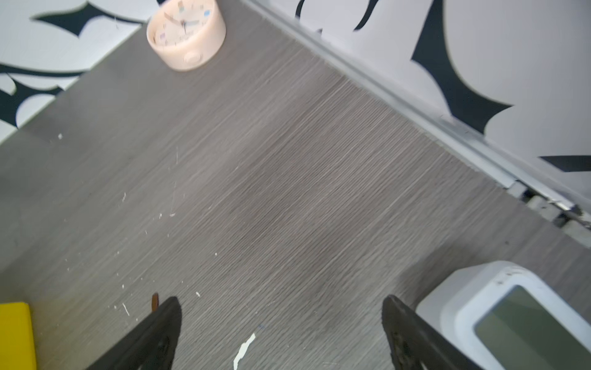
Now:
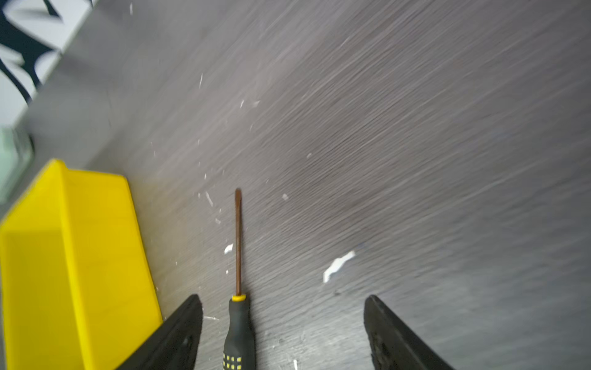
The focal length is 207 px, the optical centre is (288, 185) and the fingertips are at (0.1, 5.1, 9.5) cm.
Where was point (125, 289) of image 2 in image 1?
out of view
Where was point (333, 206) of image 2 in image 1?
[236, 295]
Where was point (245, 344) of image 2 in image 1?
out of view
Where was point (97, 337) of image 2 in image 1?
out of view
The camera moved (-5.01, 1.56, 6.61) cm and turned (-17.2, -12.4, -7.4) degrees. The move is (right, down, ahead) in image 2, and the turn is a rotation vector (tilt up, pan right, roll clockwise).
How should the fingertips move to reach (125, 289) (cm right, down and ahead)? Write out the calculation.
Same point in image 1: out of view, so can't triangulate
Depth by eye ≈ 23.2 cm
Right of the camera ≈ -18.3 cm
Down from the camera ≈ 10.8 cm
From the fingertips = (right, down, depth) - fingertips = (-18.3, 10.8, 23.2) - (0.1, 5.1, 9.5) = (-18.4, 5.7, 13.7) cm
If I closed now, would that point be between the fingertips? no
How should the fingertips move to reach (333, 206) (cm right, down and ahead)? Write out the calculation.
Same point in image 1: (236, 295)
Lens distortion: small
With the camera's turn undone = (236, 295) rotated by (17.2, 12.4, 7.4) degrees = (277, 218)
Parallax in x = 277 - 333 = -56 px
Pixels from centre = 277 - 288 = -11 px
Depth = (focal length * move right - pixels from centre * move ahead) / parallax = (207 * (-5.01) - (-11) * 6.61) / (-56) = (-1037.07 - (-72.71)) / (-56) = -964.36 / (-56) = 17.2 cm
Right of the camera ≈ 3.7 cm
Down from the camera ≈ 1.6 cm
From the fingertips = (right, down, depth) - fingertips = (3.7, 1.6, 17.2) - (0.1, 5.1, 9.5) = (3.6, -3.5, 7.7) cm
If I closed now, would that point be between the fingertips? no
